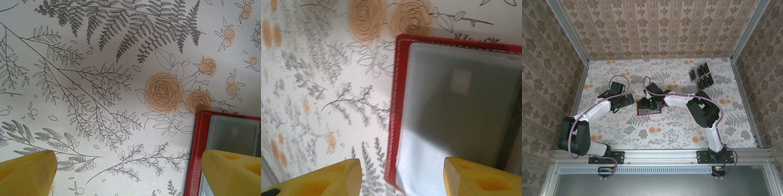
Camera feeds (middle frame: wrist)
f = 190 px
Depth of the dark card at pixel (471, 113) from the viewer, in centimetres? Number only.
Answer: 8.4
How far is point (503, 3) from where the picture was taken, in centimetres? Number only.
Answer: 7.5
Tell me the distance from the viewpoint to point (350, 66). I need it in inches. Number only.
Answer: 6.1
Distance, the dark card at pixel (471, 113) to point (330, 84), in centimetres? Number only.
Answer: 13.6
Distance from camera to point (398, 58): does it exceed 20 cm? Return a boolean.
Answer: False
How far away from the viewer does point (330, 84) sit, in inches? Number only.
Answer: 7.1
